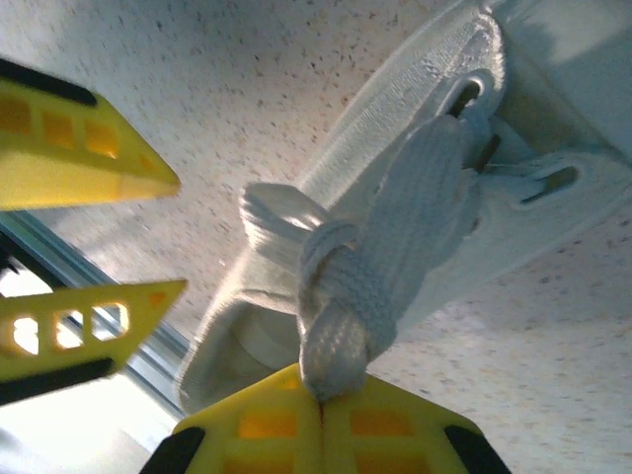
> Which lies at the greater depth: the point at <230, 170> or the point at <383, 407>? Answer in JSON.
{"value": "point at <230, 170>"}
> Say which is nearer to the lens: the point at <476, 343> or the point at <140, 368>. Answer in JSON.
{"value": "point at <476, 343>"}
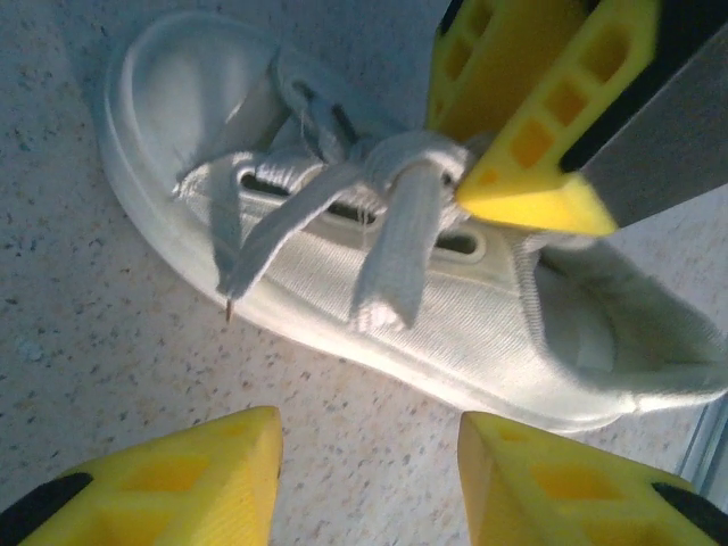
> Which lies at the greater depth: the point at <398, 435> or the point at <271, 204>? Answer in JSON.
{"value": "point at <398, 435>"}
> Say which is nearer to the lens: the point at <262, 221> or the point at <213, 325>. Answer in JSON.
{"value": "point at <262, 221>"}
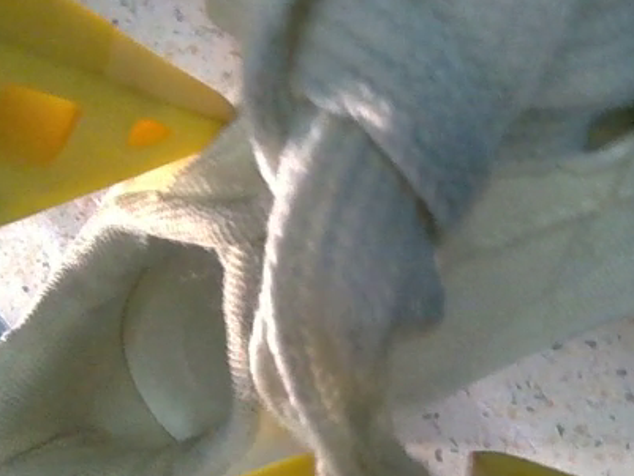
> Which lies at the greater depth: the point at <275, 48> or the point at <614, 280>? Answer in JSON.
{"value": "point at <614, 280>"}
> Say which is nearer to the lens: the point at <456, 362> or the point at <573, 84>. Answer in JSON.
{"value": "point at <573, 84>"}
